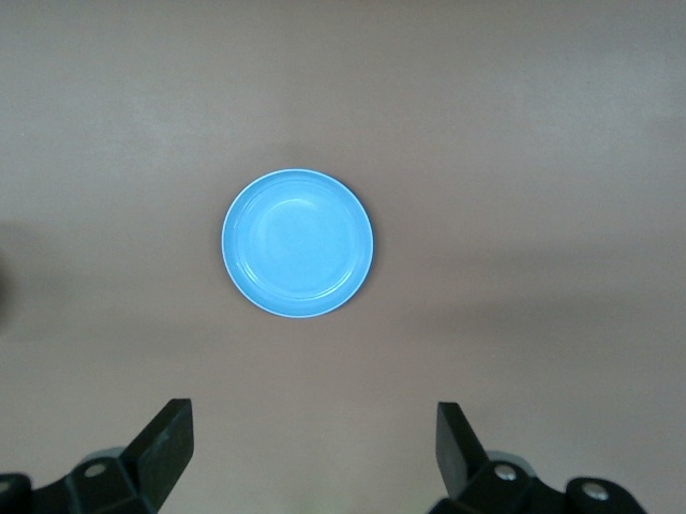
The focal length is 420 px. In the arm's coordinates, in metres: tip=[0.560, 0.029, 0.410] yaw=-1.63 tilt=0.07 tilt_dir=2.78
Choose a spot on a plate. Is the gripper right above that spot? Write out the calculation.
Plate: at (296, 232)
Going straight down, the gripper lands at: (340, 248)
Error right in the image ≈ -0.059 m
Error up in the image ≈ 0.022 m
Image right, in the arm's axes = (cos(yaw), sin(yaw)) = (cos(-1.63), sin(-1.63)) = (-0.059, -0.998)
Image up, in the arm's axes = (-sin(yaw), cos(yaw)) = (0.998, -0.059)
Move = error right * image right + error up * image up = -0.059 * (-0.059, -0.998) + 0.022 * (0.998, -0.059) = (0.025, 0.058) m
Target = tip + move = (0.560, 0.029) + (0.025, 0.058) = (0.585, 0.087) m
Distance to move = sqrt(0.025^2 + 0.058^2) = 0.063 m
Lined up (within 0.02 m)? 0.063 >= 0.02, so no
